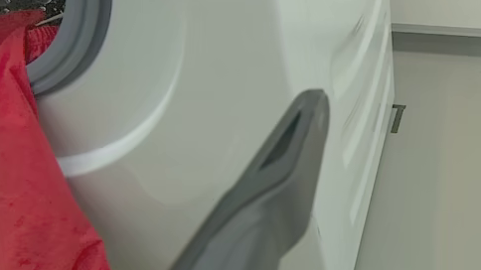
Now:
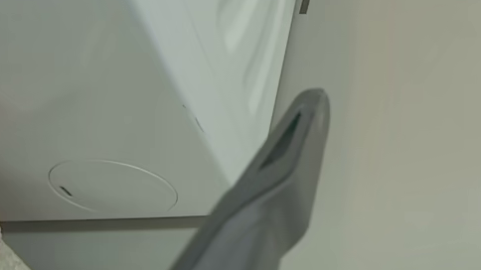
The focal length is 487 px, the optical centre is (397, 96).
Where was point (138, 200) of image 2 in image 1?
out of view
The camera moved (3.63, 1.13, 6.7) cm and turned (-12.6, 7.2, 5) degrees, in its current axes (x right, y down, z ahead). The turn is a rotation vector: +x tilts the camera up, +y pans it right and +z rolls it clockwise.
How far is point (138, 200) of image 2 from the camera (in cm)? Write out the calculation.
Same point in image 1: out of view, so can't triangulate
Depth ≈ 47.3 cm
